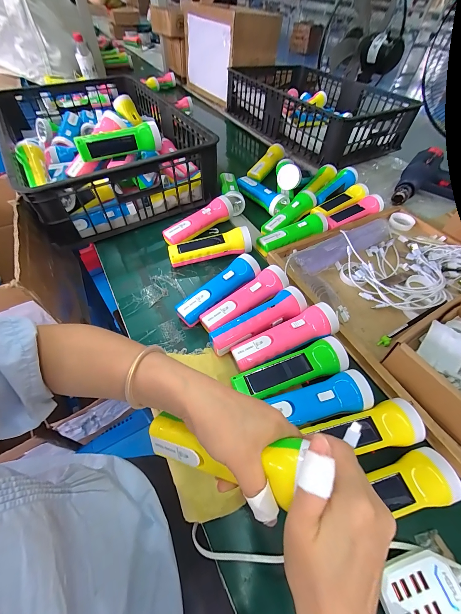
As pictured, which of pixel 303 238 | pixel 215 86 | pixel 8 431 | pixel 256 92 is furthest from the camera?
pixel 215 86

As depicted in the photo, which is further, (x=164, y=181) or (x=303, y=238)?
(x=164, y=181)

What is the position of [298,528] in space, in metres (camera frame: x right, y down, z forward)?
(0.044, 0.143, 0.166)

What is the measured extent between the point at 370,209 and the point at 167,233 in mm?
472

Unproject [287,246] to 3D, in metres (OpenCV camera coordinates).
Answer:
(0.117, -0.124, 0.528)

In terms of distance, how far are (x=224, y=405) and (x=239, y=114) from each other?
111.8 centimetres

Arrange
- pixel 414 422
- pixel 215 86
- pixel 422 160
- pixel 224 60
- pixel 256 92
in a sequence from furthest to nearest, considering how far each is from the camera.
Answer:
1. pixel 215 86
2. pixel 224 60
3. pixel 256 92
4. pixel 422 160
5. pixel 414 422

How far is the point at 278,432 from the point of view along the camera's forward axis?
0.704 ft

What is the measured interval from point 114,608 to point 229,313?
373 mm

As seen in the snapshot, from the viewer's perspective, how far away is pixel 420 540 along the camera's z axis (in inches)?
10.80

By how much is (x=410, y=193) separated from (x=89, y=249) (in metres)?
1.353

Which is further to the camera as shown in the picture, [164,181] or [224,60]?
[224,60]

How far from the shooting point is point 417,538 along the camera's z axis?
0.902 feet

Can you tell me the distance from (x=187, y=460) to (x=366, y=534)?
148mm

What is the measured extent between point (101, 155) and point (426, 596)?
0.777 meters

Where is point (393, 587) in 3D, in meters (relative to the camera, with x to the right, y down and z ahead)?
(0.153, 0.262, 0.240)

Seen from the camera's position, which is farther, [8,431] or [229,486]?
[8,431]

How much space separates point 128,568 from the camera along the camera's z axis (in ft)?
1.036

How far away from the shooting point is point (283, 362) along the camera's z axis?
0.361 metres

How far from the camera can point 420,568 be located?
246mm

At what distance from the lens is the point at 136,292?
1.573ft

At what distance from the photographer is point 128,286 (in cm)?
49.1

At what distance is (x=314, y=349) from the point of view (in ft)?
1.209
